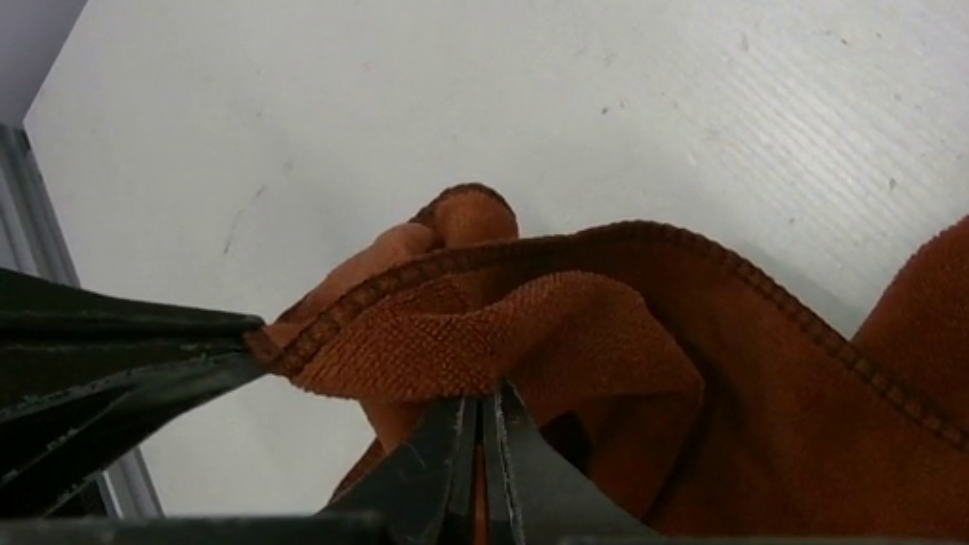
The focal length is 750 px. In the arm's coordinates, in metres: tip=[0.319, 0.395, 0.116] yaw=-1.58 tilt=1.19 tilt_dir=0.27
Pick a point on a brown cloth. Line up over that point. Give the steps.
Brown cloth: pixel (735, 420)
Going straight down, the gripper lands at: (480, 393)
Offset right in the picture ≈ 0.025 m
Offset up in the picture ≈ -0.001 m
Picture right, in the arm's axes = (cos(yaw), sin(yaw)) = (cos(-1.58), sin(-1.58)) = (-0.009, -1.000)
Picture up, in the arm's axes = (-sin(yaw), cos(yaw)) = (1.000, -0.009)
Move = offset right · picture right + offset up · picture up = 0.025 · (-0.009, -1.000) + (-0.001) · (1.000, -0.009) = (-0.001, -0.025) m
Goal = tip + move = (0.319, 0.395) + (-0.001, -0.025) = (0.318, 0.370) m
Distance to move = √((-0.001)² + (-0.025)²) = 0.025 m
Lined up before the move (within 0.02 m)? 0.025 ≥ 0.02, so no
